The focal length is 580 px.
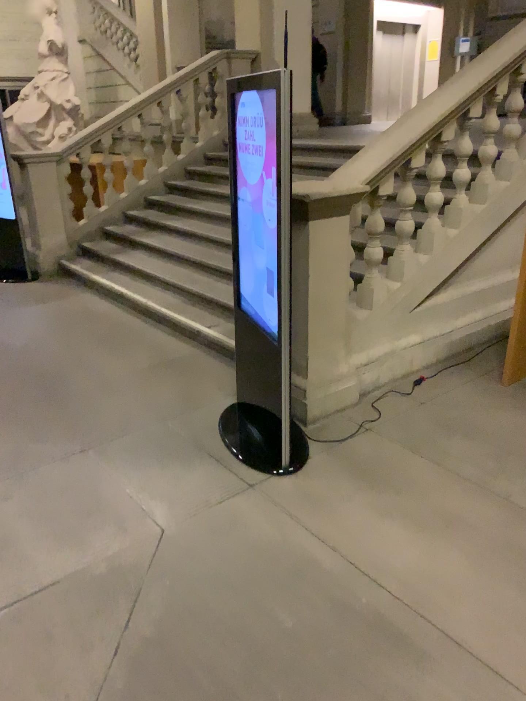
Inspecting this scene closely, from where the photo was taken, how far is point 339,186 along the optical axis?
9.88ft

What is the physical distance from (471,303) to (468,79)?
150 centimetres

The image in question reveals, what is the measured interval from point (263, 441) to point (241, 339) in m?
0.66

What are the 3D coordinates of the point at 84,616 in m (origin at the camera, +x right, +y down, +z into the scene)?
(-0.63, 0.97, 2.08)

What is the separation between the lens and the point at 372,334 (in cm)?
367

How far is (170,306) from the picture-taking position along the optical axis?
4.89m

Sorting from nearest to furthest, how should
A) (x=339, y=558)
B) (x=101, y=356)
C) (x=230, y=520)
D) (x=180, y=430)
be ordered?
1. (x=339, y=558)
2. (x=230, y=520)
3. (x=180, y=430)
4. (x=101, y=356)

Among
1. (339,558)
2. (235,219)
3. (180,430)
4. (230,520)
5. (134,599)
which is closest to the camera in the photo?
(134,599)

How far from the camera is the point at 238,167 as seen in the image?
305 centimetres

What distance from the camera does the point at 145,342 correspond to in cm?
453

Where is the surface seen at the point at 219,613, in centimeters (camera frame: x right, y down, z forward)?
(-15, 97, 209)

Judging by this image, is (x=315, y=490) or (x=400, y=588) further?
(x=315, y=490)

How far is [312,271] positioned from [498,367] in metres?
1.70

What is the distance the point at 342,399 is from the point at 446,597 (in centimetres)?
150

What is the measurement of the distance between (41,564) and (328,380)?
1.79 meters

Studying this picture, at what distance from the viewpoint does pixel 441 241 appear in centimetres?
386

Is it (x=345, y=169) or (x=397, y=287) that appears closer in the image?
(x=345, y=169)

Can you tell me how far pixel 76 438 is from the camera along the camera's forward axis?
3.23 m

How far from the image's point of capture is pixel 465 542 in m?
2.40

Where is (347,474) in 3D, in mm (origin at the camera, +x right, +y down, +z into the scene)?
(425, 647, 2879)

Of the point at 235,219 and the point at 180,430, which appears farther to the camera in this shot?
the point at 180,430

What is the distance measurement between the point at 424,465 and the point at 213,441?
112 centimetres

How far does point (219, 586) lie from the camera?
2209mm
